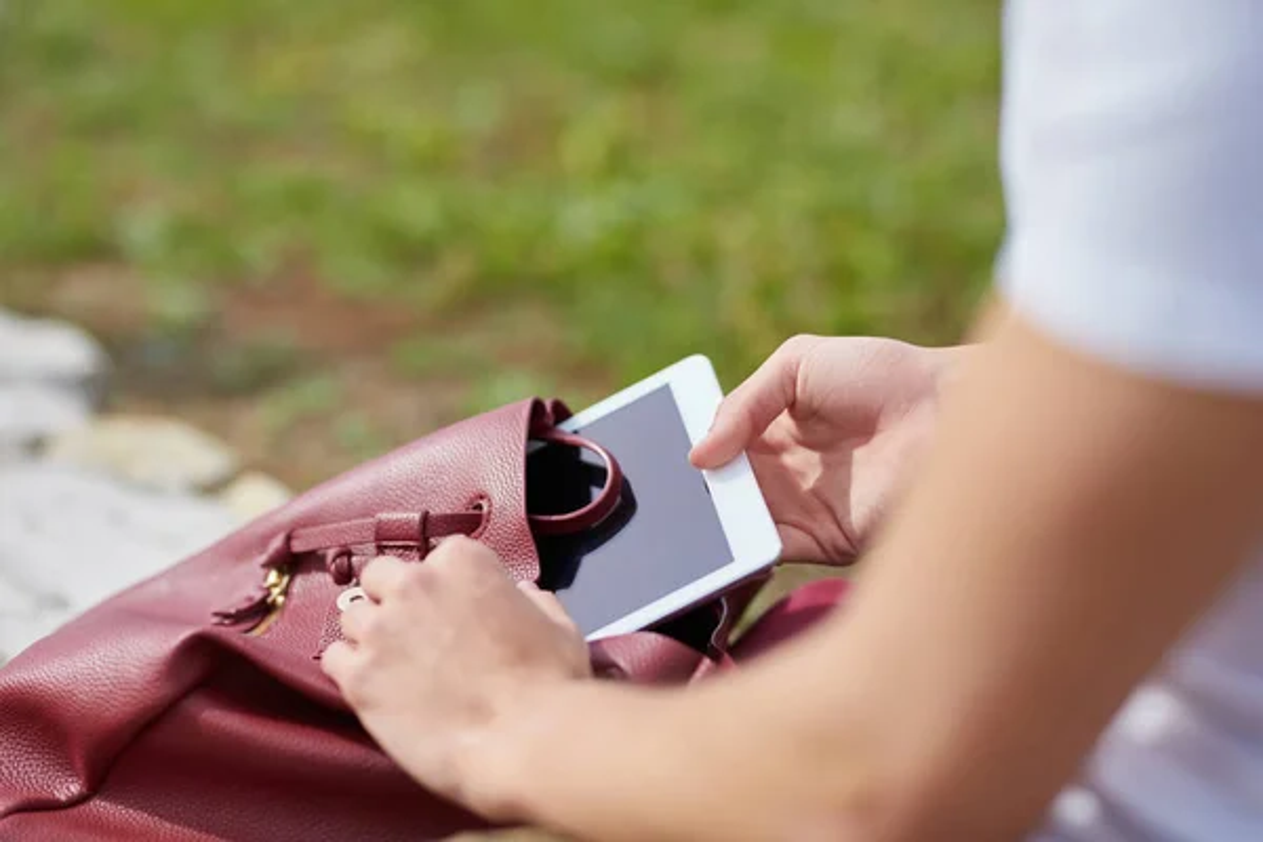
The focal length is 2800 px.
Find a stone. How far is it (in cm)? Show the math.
Location: (148, 453)
Edge pixels: (51, 440), (236, 464)
Span in pixels = √((236 − 51)² + (464 − 440)²) = 187 px
Real span ≈ 13.0 cm
Depth = focal length × real span / span in pixels = 2800 × 13.0 / 187 = 194.7 cm
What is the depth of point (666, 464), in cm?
129.7
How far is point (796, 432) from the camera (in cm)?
135.0
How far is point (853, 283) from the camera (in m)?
2.282
